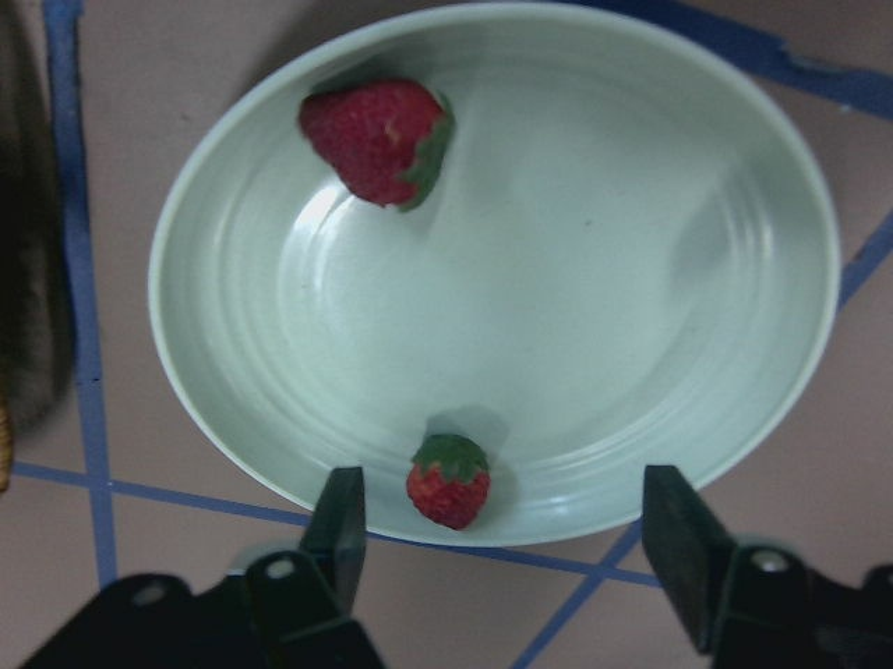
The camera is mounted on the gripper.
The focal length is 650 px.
<question>is the pale mint plate at pixel (603,300) more right than the gripper fingers
Write 1 for yes and 0 for no.</question>
<answer>1</answer>
<question>The pale mint plate at pixel (603,300) is how far from the camera? Measure in cm. Just the number.</question>
<answer>20.7</answer>
<question>To aim straight at the pale mint plate at pixel (603,300), how far up or down in the gripper's frame should the gripper travel? Measure in cm.</question>
<answer>3.8 up</answer>
